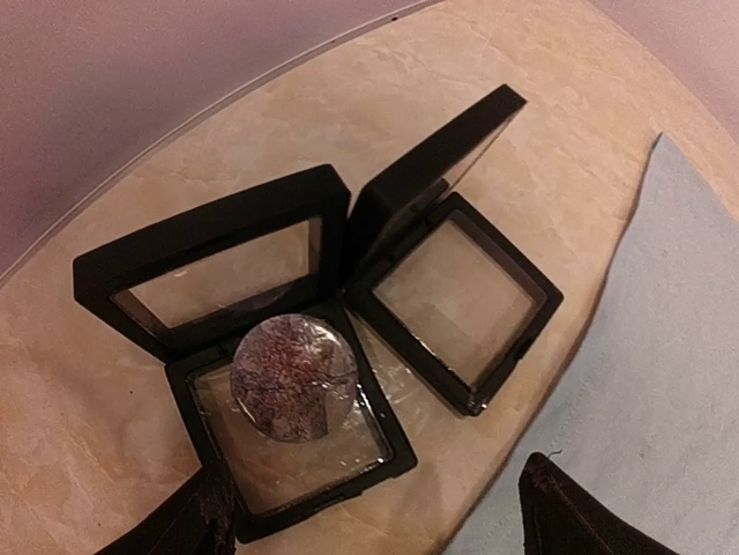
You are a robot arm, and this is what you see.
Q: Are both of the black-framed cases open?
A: Yes, both are open.
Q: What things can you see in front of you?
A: Two black-framed cases with clear windows, a round mottled disc and a pale blue-grey cloth on a beige marbled surface.
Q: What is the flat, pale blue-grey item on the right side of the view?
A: A piece of cloth.
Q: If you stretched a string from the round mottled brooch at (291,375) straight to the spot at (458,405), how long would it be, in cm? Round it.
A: roughly 6 cm
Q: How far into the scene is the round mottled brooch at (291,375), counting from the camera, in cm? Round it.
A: Its depth is about 13 cm.
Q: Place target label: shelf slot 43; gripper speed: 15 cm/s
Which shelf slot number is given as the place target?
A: Slot 43
